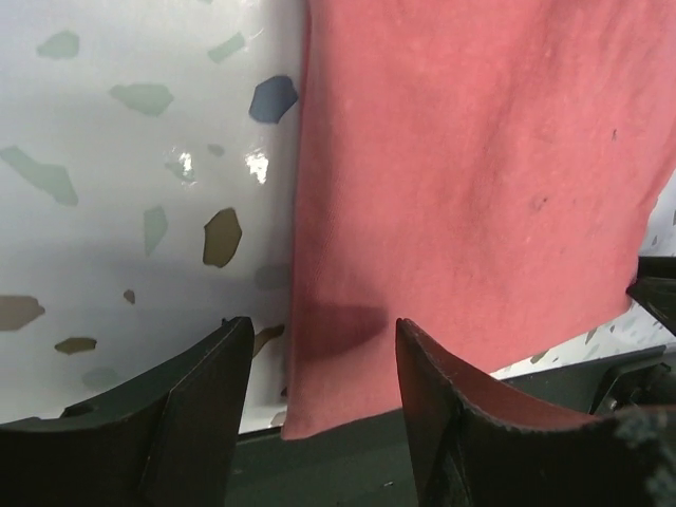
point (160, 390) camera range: 8.2 cm.
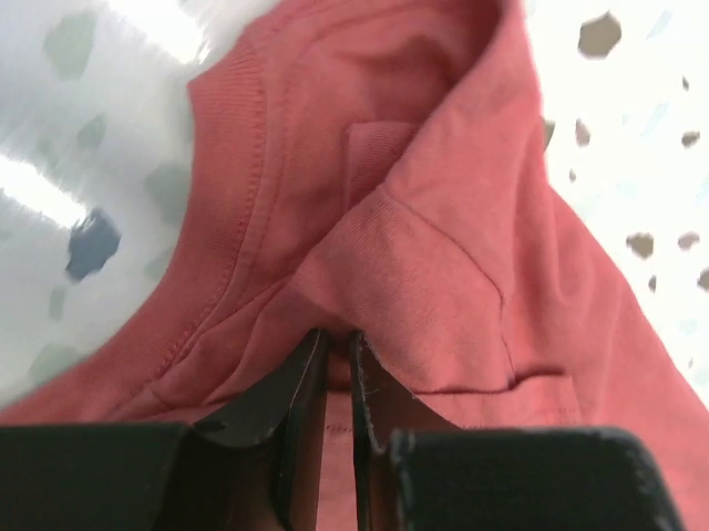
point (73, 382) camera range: 13.1 cm.
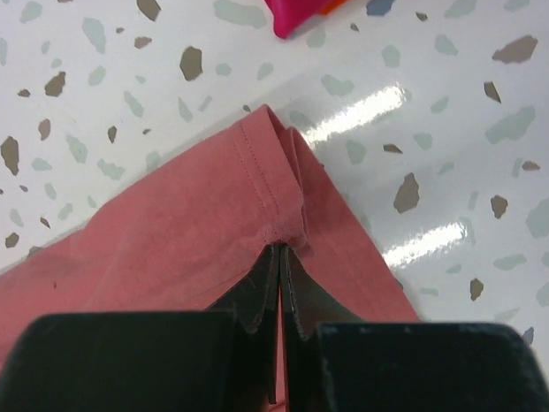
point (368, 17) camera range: 18.5 cm.
